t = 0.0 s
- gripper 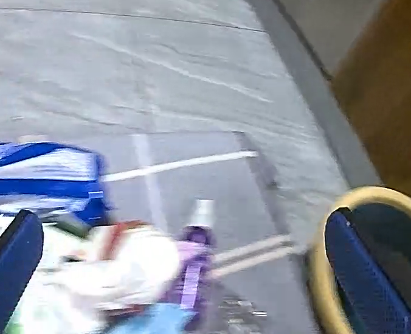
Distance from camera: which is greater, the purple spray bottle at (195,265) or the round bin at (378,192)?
The round bin.
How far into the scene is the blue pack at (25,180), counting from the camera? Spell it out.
Thirty-two centimetres.
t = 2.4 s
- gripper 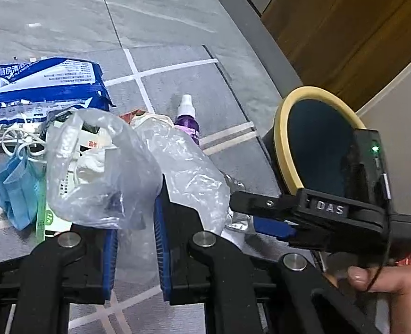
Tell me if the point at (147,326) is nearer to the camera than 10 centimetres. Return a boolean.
False
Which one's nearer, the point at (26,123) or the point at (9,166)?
The point at (9,166).
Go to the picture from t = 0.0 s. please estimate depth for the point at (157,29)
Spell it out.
Ninety-four centimetres.
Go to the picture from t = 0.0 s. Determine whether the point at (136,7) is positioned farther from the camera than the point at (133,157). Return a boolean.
True
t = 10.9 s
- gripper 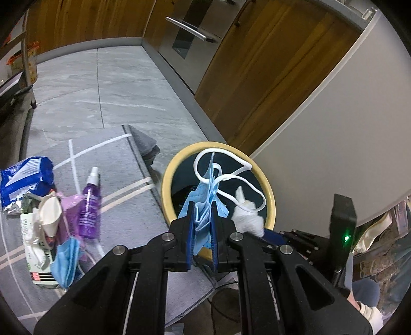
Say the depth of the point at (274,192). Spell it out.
Thirty-nine centimetres.
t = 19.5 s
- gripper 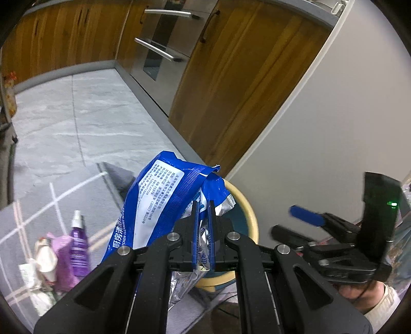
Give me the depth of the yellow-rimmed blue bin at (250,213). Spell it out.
Thirty-six centimetres.
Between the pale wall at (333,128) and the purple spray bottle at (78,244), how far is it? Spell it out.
Fifty centimetres.
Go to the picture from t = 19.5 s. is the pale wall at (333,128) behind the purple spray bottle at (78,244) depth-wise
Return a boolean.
True
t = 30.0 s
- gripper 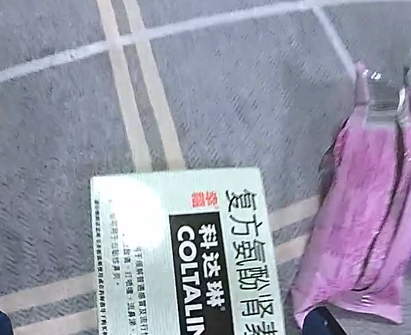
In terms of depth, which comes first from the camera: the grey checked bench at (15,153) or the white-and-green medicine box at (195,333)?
The white-and-green medicine box.
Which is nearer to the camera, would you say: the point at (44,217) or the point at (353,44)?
The point at (44,217).
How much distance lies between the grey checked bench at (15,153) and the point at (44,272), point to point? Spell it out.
Six centimetres.
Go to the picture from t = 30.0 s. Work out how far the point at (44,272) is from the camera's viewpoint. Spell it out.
Fourteen centimetres.
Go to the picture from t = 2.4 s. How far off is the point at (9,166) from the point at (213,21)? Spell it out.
Eighty-five centimetres.
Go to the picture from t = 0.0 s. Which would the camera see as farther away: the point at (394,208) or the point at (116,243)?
The point at (394,208).
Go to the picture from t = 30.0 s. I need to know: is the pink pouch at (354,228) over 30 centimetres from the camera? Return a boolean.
False
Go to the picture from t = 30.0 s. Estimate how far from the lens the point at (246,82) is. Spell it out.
Nineteen centimetres.
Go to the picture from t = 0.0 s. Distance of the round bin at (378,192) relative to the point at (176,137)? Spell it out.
Twenty-eight centimetres.
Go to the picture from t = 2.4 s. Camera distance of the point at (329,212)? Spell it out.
Twenty centimetres.
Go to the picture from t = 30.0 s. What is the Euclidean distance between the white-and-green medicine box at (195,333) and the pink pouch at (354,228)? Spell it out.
Seven centimetres.
